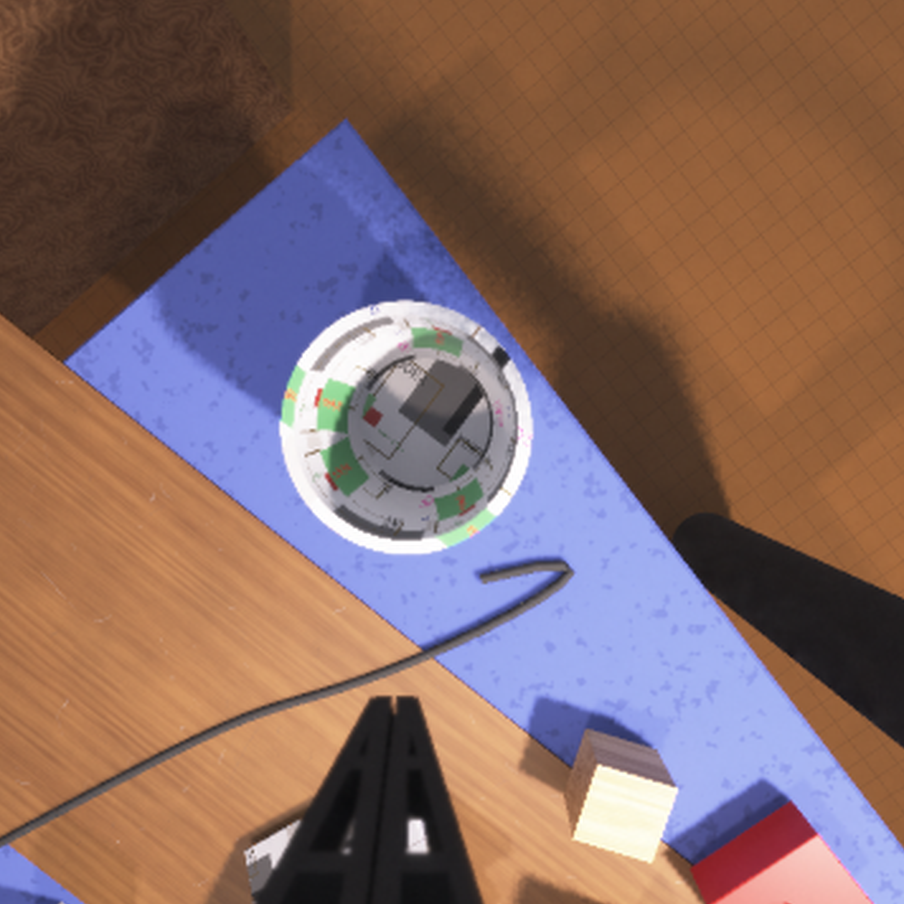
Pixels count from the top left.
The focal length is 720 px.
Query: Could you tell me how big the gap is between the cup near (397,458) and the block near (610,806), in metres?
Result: Approx. 0.129 meters
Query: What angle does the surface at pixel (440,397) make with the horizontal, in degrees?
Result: Approx. 0°
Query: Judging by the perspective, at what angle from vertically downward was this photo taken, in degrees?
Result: Approx. 4°
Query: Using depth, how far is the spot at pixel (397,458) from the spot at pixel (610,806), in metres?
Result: Approx. 0.185 meters
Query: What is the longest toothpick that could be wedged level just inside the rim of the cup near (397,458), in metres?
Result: Approx. 0.078 meters
